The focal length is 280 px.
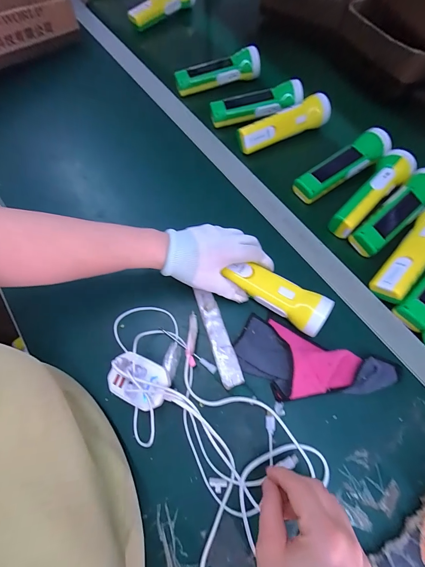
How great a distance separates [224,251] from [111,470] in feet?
0.864

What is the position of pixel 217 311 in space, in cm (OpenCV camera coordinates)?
(0.6, 3.9, 38.4)

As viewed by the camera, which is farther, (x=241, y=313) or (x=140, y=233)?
(x=241, y=313)

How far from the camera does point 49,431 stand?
0.213 meters

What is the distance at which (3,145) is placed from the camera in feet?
1.951

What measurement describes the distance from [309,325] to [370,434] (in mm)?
145

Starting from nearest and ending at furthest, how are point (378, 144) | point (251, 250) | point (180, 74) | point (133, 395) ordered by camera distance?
1. point (133, 395)
2. point (251, 250)
3. point (378, 144)
4. point (180, 74)

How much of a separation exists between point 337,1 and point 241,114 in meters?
0.415

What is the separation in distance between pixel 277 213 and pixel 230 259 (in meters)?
0.157

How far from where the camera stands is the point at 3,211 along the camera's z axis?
0.970 ft

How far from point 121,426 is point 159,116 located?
0.576 m

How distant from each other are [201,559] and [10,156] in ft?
2.520

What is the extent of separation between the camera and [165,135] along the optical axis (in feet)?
1.961

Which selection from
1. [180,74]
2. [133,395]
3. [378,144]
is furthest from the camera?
[180,74]

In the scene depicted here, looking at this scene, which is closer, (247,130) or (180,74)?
(247,130)

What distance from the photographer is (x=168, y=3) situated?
70.9 cm

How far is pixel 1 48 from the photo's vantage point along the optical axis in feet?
1.765

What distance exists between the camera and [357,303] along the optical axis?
394 millimetres

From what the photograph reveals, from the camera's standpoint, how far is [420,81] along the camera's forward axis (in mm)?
537

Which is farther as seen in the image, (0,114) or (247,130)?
(0,114)

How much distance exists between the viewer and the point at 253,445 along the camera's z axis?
1.124 feet

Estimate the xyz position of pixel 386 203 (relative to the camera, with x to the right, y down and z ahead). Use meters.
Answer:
(0.273, -0.125, 0.438)

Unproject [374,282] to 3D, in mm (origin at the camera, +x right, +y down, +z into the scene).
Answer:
(226, -1, 389)
